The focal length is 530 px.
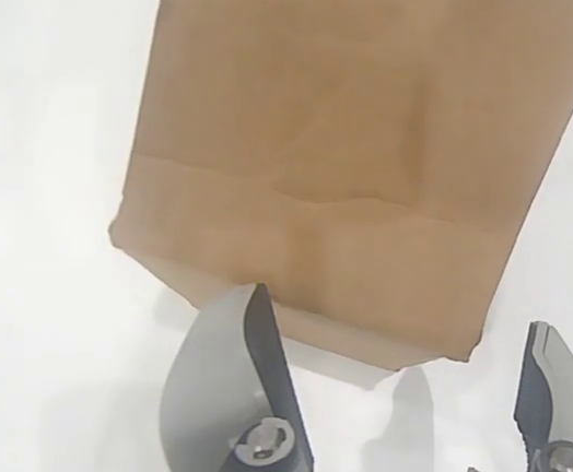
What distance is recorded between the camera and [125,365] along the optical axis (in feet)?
0.63

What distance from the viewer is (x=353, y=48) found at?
113mm

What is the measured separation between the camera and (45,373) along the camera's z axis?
0.624 ft

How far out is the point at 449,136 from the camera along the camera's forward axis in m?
0.11

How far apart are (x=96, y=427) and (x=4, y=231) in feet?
0.24

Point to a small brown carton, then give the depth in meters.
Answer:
(357, 103), 0.115 meters

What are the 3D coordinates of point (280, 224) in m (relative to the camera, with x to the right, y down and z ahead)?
(-0.001, -0.002, 0.118)

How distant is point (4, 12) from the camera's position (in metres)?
0.23

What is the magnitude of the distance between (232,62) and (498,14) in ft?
0.18

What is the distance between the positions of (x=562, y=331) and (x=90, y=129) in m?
0.20

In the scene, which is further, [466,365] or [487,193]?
[466,365]

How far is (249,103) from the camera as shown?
0.12m

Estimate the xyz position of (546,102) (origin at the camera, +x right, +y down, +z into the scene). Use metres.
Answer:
(0.054, -0.030, 0.109)

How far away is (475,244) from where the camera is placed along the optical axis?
4.54 inches

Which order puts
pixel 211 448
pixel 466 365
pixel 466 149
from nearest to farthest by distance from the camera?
pixel 211 448
pixel 466 149
pixel 466 365

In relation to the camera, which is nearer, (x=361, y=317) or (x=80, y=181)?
(x=361, y=317)

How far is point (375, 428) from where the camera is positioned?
0.604ft

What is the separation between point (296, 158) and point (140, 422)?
0.12 m
